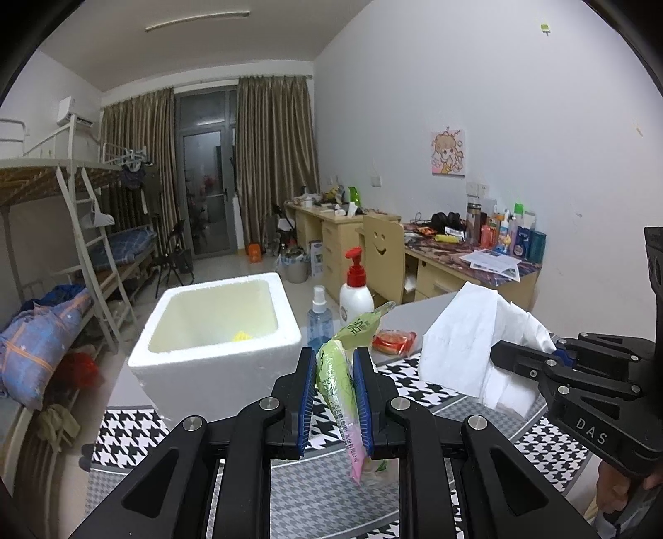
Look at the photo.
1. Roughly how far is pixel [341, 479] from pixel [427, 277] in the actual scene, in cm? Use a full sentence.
distance from pixel [341, 479] to pixel [427, 277] is roughly 92.9 cm
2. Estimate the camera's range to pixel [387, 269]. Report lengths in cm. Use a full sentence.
Measured from the camera, pixel [387, 269] is 125.3 cm away.
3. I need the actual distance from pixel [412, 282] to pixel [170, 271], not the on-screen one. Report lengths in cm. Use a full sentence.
Measured point to point, pixel [412, 282] and pixel [170, 271] are 279.1 cm apart.
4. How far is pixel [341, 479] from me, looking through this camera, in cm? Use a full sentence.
From where the picture was taken, pixel [341, 479] is about 22.8 cm away.
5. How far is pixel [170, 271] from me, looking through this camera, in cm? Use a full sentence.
From the viewpoint of this photo, pixel [170, 271] is 265.1 cm away.
